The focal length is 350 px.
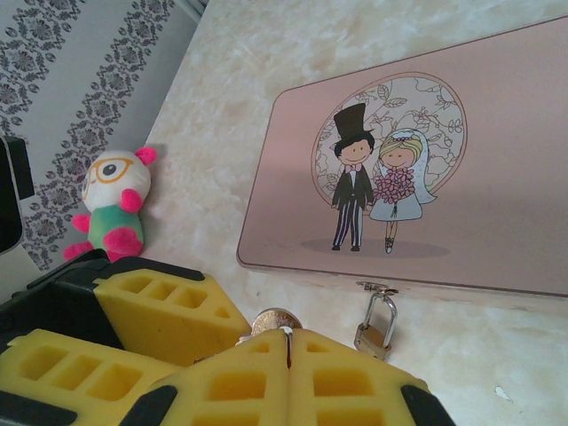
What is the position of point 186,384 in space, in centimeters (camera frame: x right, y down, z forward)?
(-1.8, 3.1, 6.4)

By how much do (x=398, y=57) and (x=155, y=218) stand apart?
16.04 inches

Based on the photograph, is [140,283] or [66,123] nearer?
[140,283]

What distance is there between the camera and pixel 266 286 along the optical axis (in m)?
0.381

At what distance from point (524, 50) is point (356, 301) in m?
0.226

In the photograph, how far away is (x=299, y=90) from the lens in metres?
0.329

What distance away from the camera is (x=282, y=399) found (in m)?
0.060

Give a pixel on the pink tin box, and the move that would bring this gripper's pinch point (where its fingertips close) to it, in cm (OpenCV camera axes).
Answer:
(497,222), offset (12.1, -3.2, 10.3)

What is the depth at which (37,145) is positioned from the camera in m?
0.580

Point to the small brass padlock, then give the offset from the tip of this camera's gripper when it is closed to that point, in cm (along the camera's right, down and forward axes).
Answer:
(377, 330), offset (7.5, 5.6, 18.7)

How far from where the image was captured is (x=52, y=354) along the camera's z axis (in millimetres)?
98

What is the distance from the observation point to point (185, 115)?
1.977ft

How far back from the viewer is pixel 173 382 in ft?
0.215

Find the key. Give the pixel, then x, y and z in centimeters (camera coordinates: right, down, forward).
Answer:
(277, 319), at (-0.2, 3.3, 11.3)

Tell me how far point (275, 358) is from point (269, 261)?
0.206 m

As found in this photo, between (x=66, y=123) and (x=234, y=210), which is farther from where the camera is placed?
(x=66, y=123)

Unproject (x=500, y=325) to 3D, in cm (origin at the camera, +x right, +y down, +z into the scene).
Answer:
(15.7, 7.9, 25.0)

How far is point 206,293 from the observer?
0.126 metres

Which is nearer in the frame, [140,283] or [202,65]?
[140,283]

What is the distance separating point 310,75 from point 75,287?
16.02 inches
